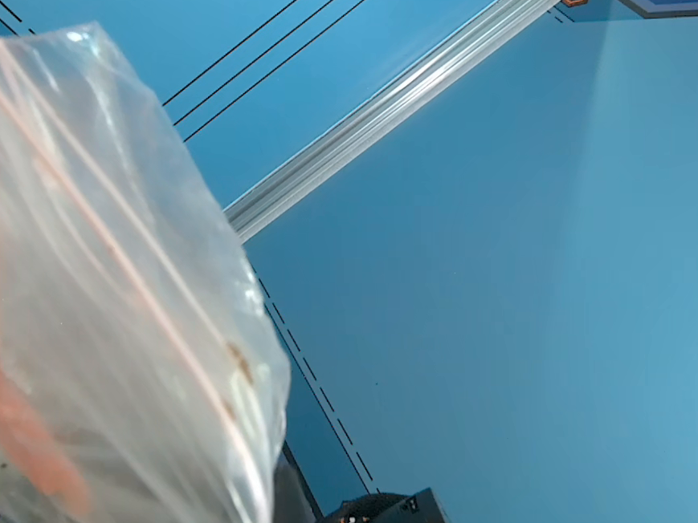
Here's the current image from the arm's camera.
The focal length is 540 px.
Need the closer of point column 410, row 285 and point column 393, row 503 to the camera. That's point column 393, row 503.
How much farther from the camera is point column 398, row 132 than point column 610, row 291 (mm)? 117 mm.
Which is closer to where the photo was taken from, point column 313, row 139 or point column 657, row 522? Closer: point column 657, row 522
How far is point column 393, row 503 from point column 410, row 285 (mm)? Approximately 504 mm.
Is point column 427, row 280 less than 500 mm out from the lens? True or false? False
